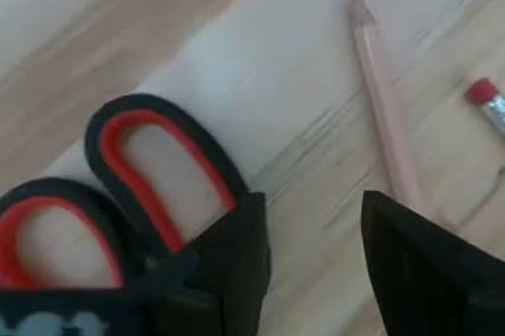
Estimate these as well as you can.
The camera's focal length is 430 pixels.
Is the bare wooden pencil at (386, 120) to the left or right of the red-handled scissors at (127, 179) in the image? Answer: Right.
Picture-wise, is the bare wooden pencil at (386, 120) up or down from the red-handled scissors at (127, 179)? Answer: Up.
